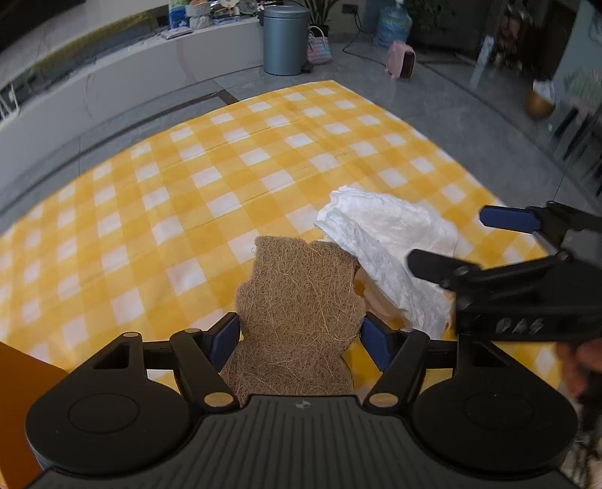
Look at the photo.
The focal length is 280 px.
the crumpled white cloth camera range: 210 mm
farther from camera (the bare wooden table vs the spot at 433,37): not in the image
the spot at 213,195 to the spot at 128,262 straight line: 113 mm
viewer distance to the yellow checked cloth at pixel 225,169: 308 mm
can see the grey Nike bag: no
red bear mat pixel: not in this picture
the grey bin z-depth: 1173 mm
